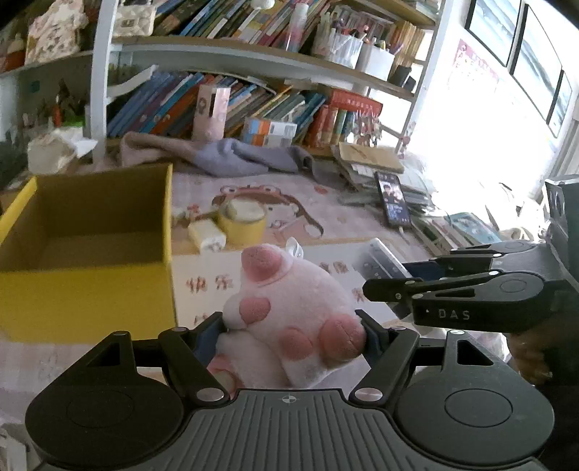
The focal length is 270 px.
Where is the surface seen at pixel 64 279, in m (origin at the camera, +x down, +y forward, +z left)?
(0.025, 0.170, 0.194)

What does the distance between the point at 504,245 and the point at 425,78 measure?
803 millimetres

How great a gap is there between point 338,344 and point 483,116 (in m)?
1.81

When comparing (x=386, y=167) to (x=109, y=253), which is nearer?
(x=109, y=253)

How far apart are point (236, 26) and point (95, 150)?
49.5 cm

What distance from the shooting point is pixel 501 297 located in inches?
4.44

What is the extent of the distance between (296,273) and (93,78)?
688 mm

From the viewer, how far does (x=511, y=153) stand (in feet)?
4.80

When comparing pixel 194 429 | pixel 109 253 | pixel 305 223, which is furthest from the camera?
pixel 305 223

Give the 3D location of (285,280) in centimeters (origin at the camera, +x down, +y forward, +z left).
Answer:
(1.5, 13.1, 0.2)

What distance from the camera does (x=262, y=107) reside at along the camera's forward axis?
0.70m

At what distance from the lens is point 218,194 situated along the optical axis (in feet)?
1.80

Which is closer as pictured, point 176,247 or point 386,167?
point 176,247

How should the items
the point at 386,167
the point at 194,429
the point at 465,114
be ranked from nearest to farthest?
the point at 194,429 < the point at 386,167 < the point at 465,114

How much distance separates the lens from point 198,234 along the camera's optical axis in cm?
39.4

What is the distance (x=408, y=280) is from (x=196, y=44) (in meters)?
0.71

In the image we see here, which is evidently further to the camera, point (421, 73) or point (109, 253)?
point (421, 73)

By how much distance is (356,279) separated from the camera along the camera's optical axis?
437 millimetres

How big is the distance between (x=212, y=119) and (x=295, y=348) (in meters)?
0.65

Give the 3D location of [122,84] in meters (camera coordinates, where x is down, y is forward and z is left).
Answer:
(-0.418, 0.485, 0.422)

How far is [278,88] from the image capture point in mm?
724

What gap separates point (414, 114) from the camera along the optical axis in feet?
2.53

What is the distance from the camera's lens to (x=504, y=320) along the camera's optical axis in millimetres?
109
